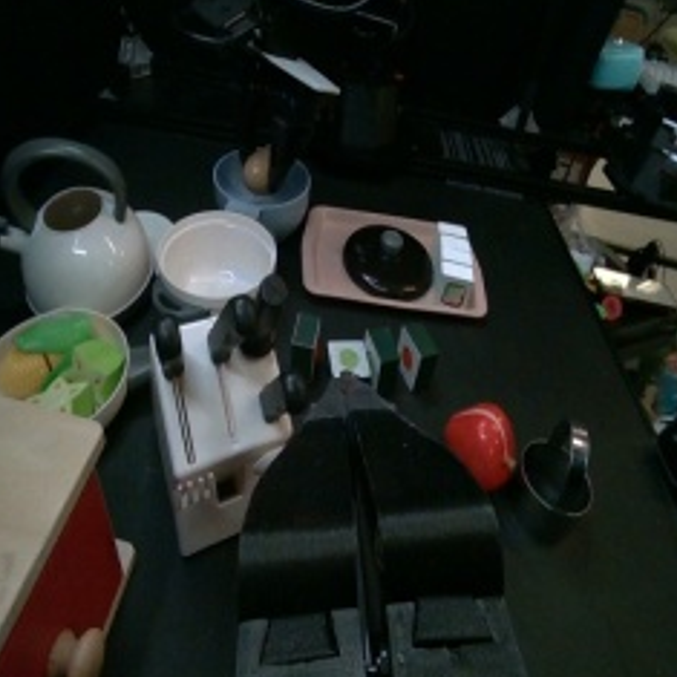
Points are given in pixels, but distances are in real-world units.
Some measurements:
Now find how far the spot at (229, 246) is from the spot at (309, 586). Somewhere around 0.443 m.
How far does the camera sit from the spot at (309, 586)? The camera is 0.070 m from the spot at (309, 586).
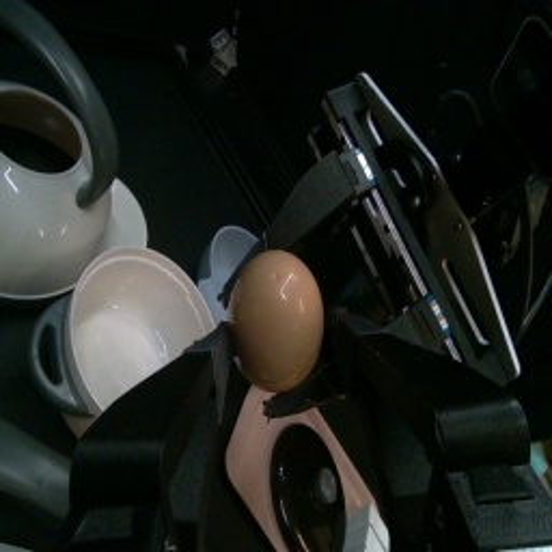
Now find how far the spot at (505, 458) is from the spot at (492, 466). Somewhere around 0.003 m.
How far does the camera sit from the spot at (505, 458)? The camera is 0.072 m from the spot at (505, 458).
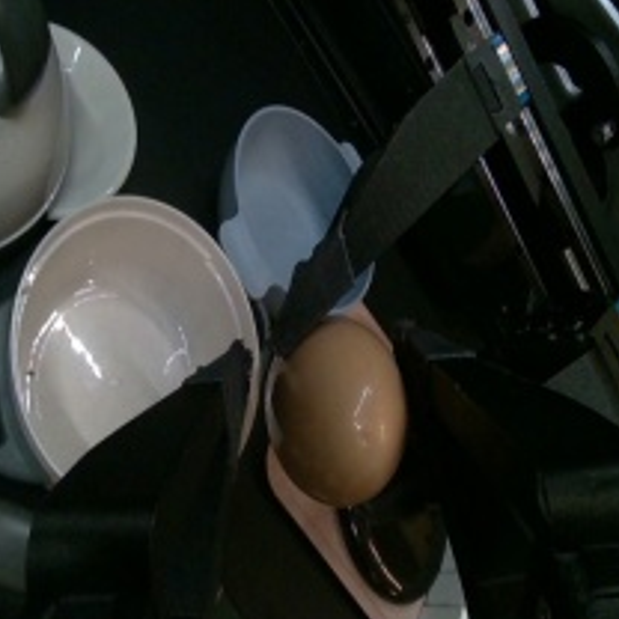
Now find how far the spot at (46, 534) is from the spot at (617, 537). Somewhere around 0.088 m.
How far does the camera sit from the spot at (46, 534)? The camera is 0.071 m from the spot at (46, 534).
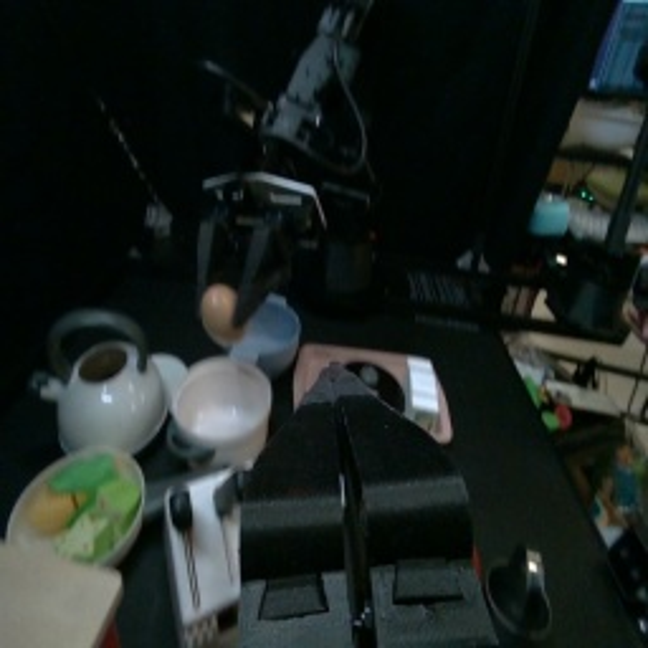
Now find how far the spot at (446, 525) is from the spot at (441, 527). Somewhere around 0.001 m.
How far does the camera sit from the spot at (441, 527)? The camera is 0.071 m from the spot at (441, 527).
